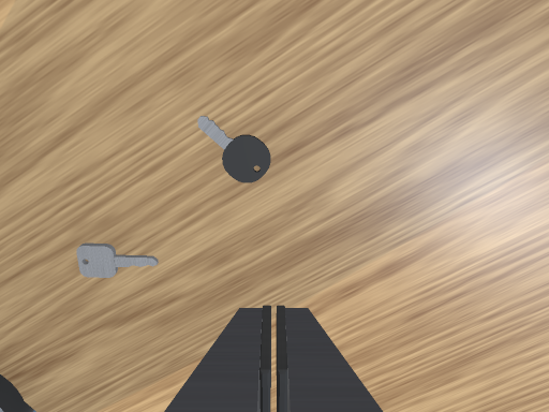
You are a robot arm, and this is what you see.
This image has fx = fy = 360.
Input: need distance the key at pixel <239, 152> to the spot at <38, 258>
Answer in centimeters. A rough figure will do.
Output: About 15 cm, straight-line.
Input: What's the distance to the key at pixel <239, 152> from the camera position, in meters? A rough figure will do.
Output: Its depth is about 0.21 m.
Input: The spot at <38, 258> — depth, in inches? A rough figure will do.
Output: 9 in or so.
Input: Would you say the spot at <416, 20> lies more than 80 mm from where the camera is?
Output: yes
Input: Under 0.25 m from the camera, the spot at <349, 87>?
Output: yes
